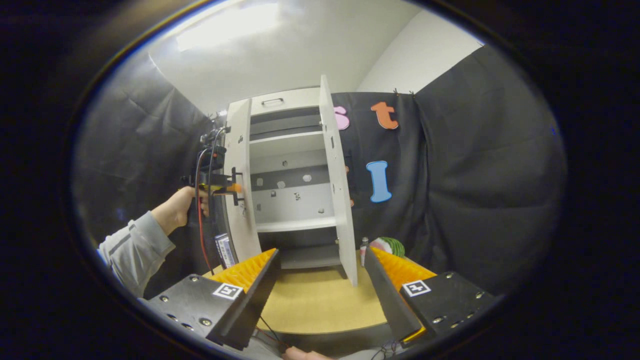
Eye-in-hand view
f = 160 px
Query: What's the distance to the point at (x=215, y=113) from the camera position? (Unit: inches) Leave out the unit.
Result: 42
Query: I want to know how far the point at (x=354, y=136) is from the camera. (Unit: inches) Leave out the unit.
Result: 42
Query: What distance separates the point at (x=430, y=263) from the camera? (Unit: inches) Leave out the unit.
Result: 38
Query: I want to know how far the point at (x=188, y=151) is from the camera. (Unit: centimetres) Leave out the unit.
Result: 90
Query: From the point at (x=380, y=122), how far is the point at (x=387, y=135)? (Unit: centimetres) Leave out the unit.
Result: 12
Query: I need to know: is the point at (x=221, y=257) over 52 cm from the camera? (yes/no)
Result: Yes.
